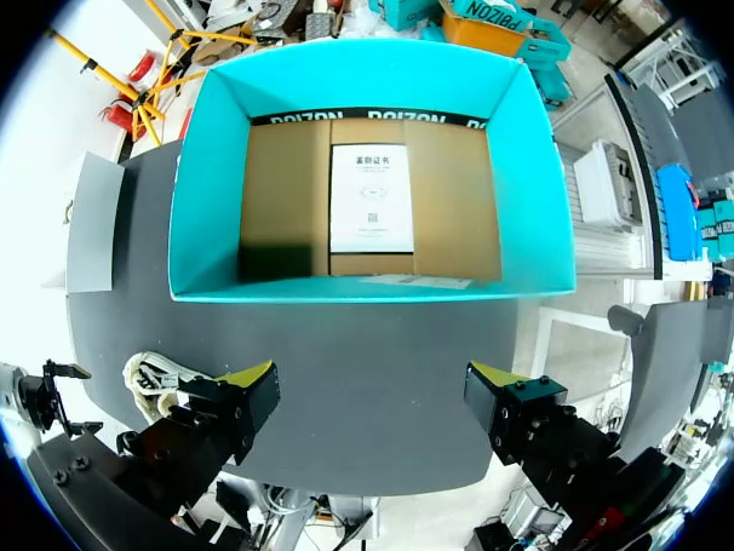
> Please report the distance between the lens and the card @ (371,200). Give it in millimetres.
347 mm
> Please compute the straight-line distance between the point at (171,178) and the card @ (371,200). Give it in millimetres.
388 mm
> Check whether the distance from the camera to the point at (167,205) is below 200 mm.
no
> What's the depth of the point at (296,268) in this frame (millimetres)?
349 mm
